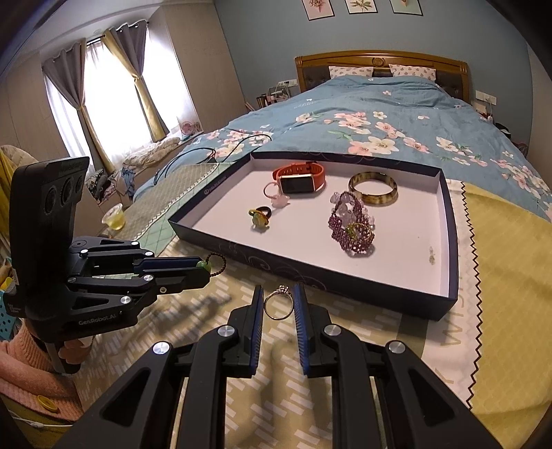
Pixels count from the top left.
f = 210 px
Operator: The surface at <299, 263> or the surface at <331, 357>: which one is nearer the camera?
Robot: In the comparison between the surface at <299, 263> and the surface at <331, 357>, the closer to the camera is the surface at <331, 357>.
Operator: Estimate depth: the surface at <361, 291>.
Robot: The surface at <361, 291> has a depth from the camera of 13.7 cm.
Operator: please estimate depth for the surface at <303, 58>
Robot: The surface at <303, 58> lies at roughly 167.4 cm from the camera.
